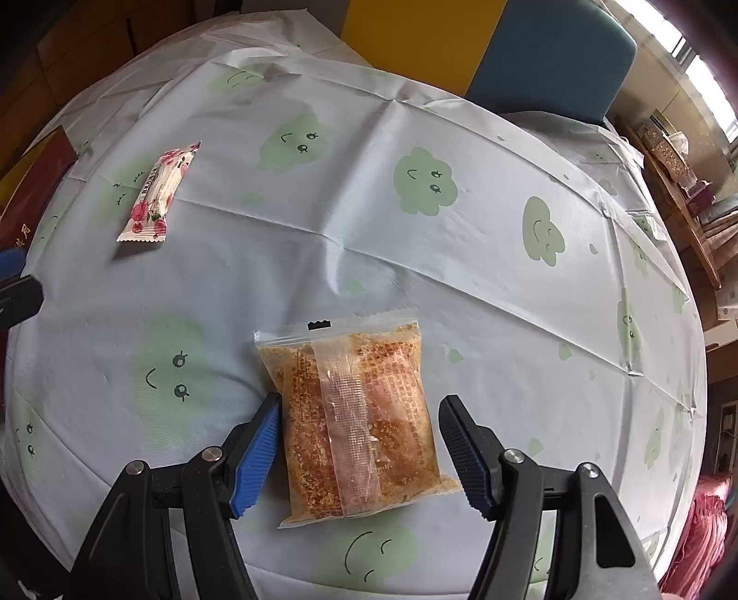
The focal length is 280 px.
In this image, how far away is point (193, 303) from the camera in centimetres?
12.2

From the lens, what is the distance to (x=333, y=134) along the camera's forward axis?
170mm

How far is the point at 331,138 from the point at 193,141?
0.346 feet

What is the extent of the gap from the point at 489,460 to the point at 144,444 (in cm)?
14.5

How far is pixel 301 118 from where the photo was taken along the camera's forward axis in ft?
0.56

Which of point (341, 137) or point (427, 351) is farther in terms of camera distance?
point (341, 137)

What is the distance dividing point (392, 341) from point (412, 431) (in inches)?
1.47

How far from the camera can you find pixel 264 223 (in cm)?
14.1

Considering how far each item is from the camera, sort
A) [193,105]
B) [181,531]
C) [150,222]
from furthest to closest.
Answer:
[193,105] > [150,222] > [181,531]

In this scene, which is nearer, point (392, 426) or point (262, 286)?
point (392, 426)

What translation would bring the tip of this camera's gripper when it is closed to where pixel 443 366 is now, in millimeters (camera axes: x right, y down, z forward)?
(38, -15, 5)

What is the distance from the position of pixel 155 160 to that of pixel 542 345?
0.29 m

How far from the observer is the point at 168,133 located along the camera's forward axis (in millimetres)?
149

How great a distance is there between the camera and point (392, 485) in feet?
0.29

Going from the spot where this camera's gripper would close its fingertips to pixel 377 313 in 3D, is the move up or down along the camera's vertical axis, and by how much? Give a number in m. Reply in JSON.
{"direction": "up", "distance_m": 0.041}

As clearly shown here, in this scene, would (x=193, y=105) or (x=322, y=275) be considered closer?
(x=322, y=275)

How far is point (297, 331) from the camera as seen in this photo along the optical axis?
121mm

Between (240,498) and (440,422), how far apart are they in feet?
0.26

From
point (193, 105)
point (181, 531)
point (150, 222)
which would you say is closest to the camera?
point (181, 531)

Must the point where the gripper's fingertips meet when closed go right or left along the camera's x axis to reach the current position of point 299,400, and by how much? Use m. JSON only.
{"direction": "left", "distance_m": 0.025}

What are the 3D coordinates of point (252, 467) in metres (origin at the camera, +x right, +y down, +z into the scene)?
(-0.034, 0.045, 0.075)

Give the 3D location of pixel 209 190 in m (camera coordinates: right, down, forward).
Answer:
(-0.093, -0.080, 0.142)

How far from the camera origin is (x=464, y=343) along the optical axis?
0.457ft

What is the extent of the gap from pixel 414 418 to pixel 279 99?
249mm

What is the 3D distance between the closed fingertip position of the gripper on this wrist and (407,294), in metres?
0.06

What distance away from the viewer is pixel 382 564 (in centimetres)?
9.8

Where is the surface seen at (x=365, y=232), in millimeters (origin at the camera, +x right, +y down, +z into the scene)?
(2, -48, 148)
